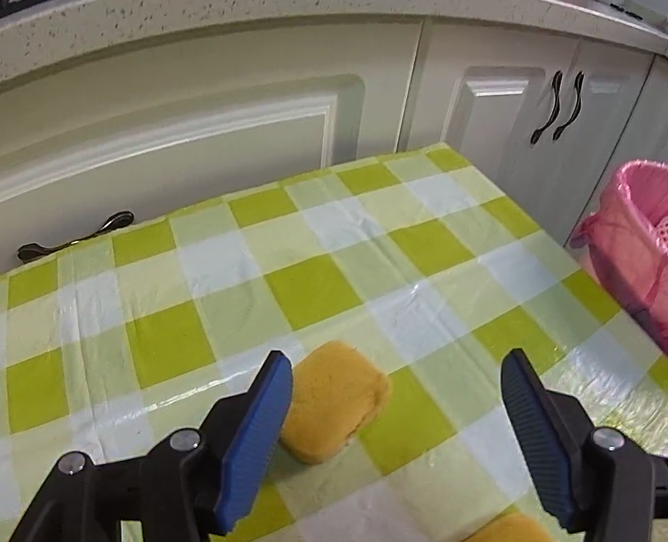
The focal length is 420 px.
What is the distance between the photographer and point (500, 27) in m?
0.39

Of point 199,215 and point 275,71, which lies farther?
point 199,215

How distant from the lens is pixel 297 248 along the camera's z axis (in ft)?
1.11

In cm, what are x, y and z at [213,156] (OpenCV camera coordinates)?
(-11.4, -10.4, 36.6)

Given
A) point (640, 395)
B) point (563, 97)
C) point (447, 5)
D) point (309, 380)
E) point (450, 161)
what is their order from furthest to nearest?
1. point (563, 97)
2. point (450, 161)
3. point (447, 5)
4. point (640, 395)
5. point (309, 380)

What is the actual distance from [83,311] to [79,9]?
216 millimetres

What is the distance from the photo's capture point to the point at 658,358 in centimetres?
27.3

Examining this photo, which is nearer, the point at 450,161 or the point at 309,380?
the point at 309,380

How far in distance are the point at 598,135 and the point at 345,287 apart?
0.68m

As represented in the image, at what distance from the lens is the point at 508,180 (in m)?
0.62

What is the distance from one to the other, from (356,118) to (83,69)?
0.27 m

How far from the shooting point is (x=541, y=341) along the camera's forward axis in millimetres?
286

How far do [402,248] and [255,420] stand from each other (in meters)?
0.27

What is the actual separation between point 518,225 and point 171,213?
0.33 m

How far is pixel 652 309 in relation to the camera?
0.28 meters

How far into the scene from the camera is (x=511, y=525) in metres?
0.17

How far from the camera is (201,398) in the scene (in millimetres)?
244

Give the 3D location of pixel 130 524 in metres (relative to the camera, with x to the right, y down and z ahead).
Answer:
(-0.122, 0.143, 0.184)

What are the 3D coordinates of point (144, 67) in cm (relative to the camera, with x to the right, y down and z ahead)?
(-15.3, -15.3, 27.2)

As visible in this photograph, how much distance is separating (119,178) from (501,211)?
1.205 ft

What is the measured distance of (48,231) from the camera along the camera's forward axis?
32.4 centimetres

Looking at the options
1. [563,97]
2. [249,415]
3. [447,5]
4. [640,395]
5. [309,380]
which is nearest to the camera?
[249,415]

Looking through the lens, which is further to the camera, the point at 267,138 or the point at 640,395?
the point at 267,138
